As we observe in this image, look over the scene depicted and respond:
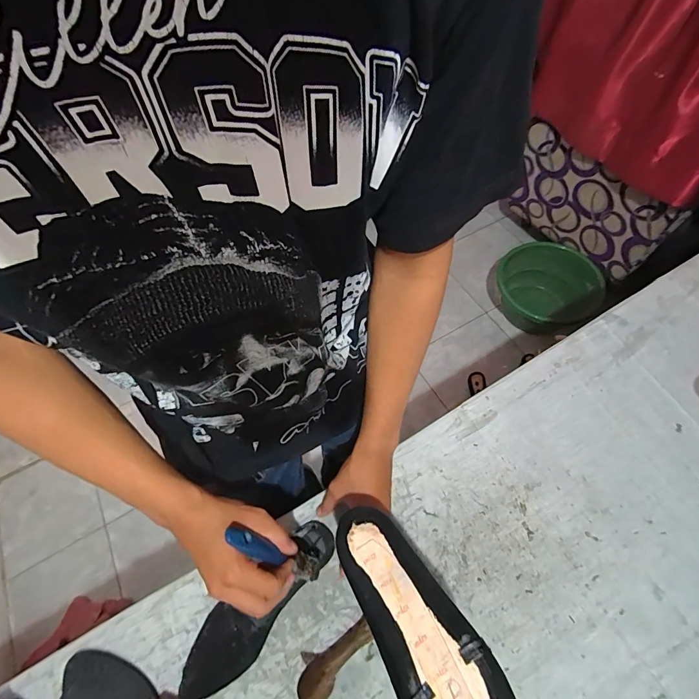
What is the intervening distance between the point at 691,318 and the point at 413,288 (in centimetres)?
61.0

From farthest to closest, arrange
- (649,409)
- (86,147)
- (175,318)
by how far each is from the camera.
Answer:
(649,409)
(175,318)
(86,147)

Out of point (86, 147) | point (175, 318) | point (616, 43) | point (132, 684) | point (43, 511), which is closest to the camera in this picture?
point (86, 147)

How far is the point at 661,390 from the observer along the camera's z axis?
1.914 ft

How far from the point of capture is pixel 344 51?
16.9cm

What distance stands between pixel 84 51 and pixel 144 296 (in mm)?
130

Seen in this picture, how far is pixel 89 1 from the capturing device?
132 millimetres

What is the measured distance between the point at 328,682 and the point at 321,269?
467 millimetres

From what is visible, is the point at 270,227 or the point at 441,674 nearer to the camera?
the point at 270,227

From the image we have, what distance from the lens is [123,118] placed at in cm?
16.2

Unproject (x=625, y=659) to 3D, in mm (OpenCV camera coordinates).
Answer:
(339, 379, 424)

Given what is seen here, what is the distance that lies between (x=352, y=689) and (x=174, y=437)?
374 millimetres

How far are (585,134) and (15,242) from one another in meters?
1.624

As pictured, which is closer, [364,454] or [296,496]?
[364,454]

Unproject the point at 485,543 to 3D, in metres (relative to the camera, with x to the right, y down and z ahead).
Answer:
(0.190, 0.270, 0.498)

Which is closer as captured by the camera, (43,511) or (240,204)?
(240,204)

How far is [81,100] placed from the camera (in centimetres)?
15.5

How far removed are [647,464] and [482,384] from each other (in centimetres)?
80.4

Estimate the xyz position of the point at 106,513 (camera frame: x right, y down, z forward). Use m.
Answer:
(-0.833, 0.569, 1.307)

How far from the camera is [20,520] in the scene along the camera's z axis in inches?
52.27

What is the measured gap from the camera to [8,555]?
127.8 cm

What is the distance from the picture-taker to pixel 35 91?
148 millimetres

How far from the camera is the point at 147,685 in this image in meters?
0.449
